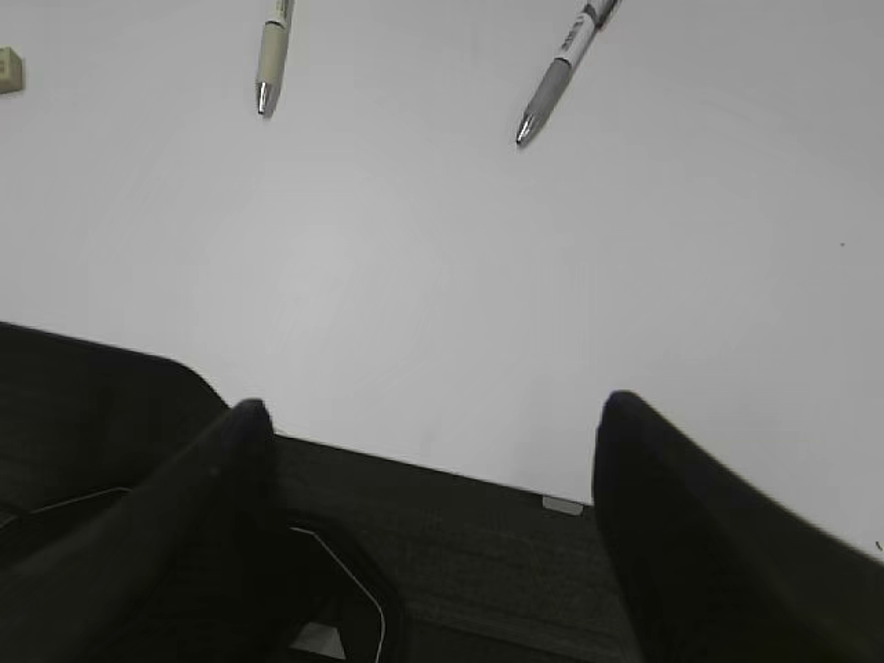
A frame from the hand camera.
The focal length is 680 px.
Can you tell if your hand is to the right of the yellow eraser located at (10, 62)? yes
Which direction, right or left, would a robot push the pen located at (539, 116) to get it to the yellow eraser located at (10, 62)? left
